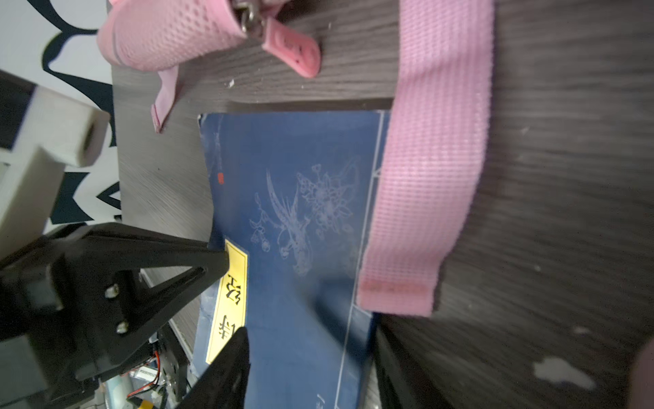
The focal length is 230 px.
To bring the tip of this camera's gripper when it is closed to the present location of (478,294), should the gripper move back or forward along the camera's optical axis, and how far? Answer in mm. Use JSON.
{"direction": "back", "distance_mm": 23}

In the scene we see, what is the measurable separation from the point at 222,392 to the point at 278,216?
0.235ft

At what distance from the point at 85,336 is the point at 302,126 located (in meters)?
0.144

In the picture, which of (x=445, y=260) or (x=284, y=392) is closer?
(x=445, y=260)

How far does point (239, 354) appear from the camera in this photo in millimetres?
77

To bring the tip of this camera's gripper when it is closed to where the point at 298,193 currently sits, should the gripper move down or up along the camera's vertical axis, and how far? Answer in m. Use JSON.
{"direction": "up", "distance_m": 0.056}

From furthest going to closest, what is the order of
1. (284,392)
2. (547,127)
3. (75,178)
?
1. (75,178)
2. (284,392)
3. (547,127)

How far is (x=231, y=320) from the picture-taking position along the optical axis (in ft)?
0.536

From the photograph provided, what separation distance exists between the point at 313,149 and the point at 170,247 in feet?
0.353

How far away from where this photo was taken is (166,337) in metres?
0.277

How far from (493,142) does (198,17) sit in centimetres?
10.4

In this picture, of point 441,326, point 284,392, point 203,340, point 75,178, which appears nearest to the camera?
point 441,326

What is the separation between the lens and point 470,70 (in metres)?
0.061

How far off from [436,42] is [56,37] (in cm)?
61.8

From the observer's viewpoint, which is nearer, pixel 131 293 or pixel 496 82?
pixel 496 82

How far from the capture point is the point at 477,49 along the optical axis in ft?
0.199

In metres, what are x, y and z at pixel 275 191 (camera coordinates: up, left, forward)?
(0.007, 0.021, 0.120)

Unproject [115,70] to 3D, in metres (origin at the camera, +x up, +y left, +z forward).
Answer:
(0.213, 0.334, 0.384)

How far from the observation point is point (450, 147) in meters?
0.062

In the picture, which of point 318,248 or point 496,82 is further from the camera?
point 318,248

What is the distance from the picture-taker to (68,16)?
0.391 m

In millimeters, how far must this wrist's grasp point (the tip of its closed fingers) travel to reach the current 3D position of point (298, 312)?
24

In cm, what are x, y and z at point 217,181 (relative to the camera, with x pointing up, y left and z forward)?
(1.5, 6.4, 15.2)

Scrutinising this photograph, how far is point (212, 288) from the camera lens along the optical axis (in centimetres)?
17.7

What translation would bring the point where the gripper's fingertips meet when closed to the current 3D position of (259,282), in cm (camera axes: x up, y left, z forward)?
(0.7, 3.2, 4.4)

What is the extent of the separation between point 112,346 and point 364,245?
14.4cm

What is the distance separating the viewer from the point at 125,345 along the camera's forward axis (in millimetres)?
128
